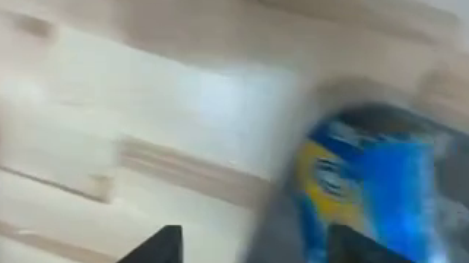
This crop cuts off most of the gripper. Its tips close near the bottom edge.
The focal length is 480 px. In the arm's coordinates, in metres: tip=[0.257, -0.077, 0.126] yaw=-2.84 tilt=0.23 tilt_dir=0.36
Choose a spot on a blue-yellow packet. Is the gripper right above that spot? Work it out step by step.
Blue-yellow packet: at (363, 208)
Going straight down, the gripper lands at: (306, 112)
Gap right in the picture ~ 0.030 m
Gap up in the picture ~ -0.042 m
Picture right, in the arm's axes = (cos(yaw), sin(yaw)) = (cos(-2.84), sin(-2.84)) = (-0.955, -0.297)
Picture up, in the arm's axes = (-sin(yaw), cos(yaw)) = (0.297, -0.955)
Move = gap right * picture right + gap up * picture up = 0.030 * (-0.955, -0.297) + (-0.042) * (0.297, -0.955) = (-0.041, 0.031) m
Goal = tip + move = (0.257, -0.077) + (-0.041, 0.031) = (0.216, -0.046) m
Length of the move = sqrt((-0.041)**2 + 0.031**2) = 0.051 m
Lined up (within 0.02 m)? 0.051 >= 0.02, so no
